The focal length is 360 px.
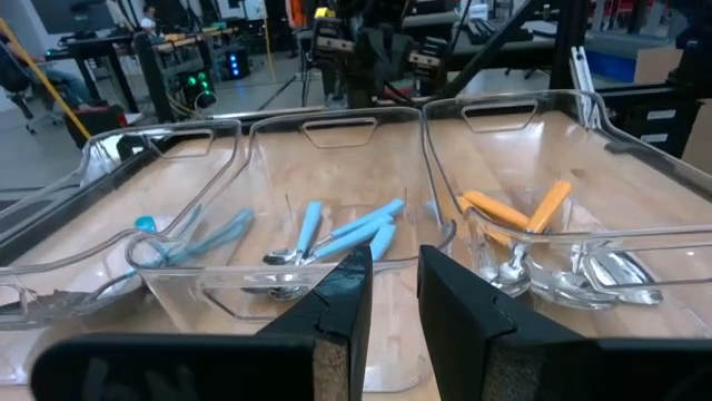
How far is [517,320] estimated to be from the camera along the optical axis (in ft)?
0.205

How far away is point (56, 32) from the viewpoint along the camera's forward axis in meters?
3.276

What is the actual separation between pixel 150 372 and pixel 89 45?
13.878 ft

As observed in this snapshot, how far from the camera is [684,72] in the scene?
0.680 m

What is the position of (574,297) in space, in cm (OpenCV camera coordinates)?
(15.7, 6.8, 26.0)

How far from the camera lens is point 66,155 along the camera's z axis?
3232 millimetres

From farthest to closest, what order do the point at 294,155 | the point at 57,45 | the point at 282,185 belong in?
the point at 57,45 > the point at 294,155 > the point at 282,185

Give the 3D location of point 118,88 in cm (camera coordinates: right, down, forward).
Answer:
(-228.9, -109.7, 339.7)

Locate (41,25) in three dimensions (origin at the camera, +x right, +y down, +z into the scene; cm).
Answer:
(-301.1, -169.6, 339.1)

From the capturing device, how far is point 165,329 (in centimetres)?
27.8

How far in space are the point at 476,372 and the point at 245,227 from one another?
0.357m

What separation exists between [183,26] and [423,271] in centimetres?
456.0

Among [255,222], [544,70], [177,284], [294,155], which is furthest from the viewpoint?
[544,70]

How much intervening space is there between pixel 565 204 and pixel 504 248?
0.112 metres

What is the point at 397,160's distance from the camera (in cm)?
50.8

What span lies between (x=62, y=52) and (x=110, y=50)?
0.456 metres

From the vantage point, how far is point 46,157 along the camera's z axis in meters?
3.244

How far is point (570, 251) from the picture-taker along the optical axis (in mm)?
306

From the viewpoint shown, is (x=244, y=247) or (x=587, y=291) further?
(x=244, y=247)

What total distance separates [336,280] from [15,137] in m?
5.265

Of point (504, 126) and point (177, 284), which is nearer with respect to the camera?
point (177, 284)

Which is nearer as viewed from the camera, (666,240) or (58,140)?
(666,240)

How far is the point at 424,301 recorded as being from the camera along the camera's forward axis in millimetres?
96
